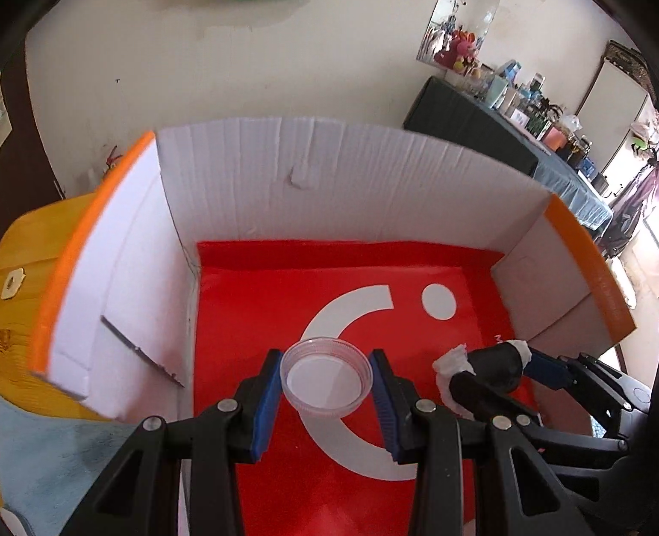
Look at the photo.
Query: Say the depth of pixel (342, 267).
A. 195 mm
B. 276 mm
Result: A.
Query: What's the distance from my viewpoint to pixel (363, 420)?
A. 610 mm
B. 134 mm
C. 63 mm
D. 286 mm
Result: B.
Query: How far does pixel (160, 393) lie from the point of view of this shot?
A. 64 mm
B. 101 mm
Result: B.
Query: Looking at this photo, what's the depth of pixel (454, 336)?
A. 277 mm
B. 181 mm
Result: B.
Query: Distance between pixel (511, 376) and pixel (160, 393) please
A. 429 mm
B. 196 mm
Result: B.
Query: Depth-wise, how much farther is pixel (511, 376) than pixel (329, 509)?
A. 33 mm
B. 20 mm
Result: B.
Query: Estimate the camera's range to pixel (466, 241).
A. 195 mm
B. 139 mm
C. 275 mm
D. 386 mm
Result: A.
